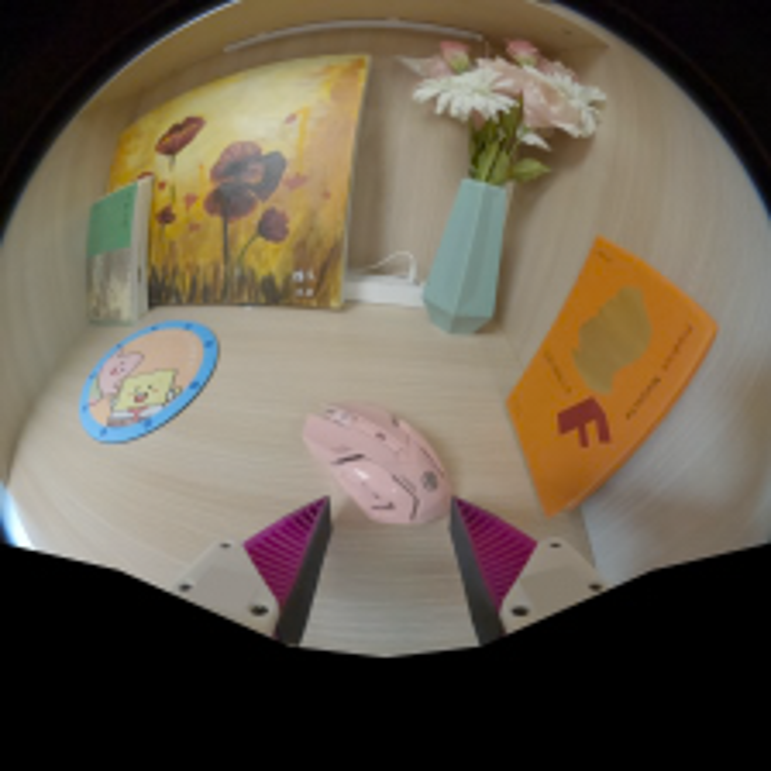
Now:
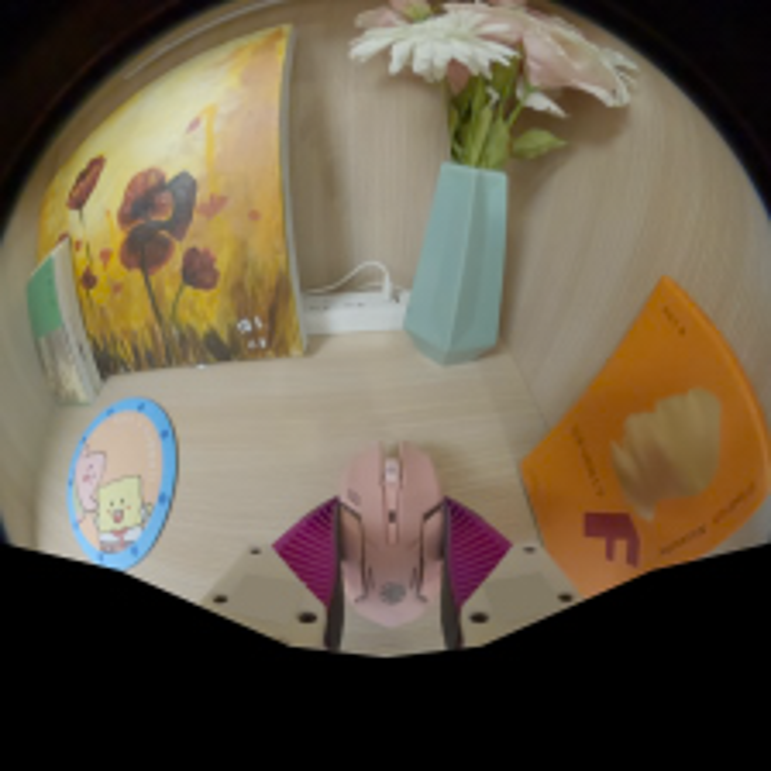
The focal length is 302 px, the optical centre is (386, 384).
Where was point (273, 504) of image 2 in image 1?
[298, 395]
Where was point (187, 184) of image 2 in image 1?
[278, 160]
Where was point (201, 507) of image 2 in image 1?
[231, 393]
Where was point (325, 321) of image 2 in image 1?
[359, 290]
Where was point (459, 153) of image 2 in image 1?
[474, 172]
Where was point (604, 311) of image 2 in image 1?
[571, 282]
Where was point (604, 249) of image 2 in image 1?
[571, 239]
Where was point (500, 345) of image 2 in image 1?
[497, 325]
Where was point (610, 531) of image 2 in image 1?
[581, 419]
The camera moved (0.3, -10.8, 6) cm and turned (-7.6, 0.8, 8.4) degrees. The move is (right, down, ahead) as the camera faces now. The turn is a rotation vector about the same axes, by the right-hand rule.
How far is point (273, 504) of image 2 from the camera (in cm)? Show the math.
In image 1: (298, 395)
Lens distortion: too large to triangulate
Estimated depth ≈ 21.2 cm
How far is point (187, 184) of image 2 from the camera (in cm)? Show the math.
In image 1: (278, 160)
Lens distortion: too large to triangulate
Estimated depth ≈ 18.1 cm
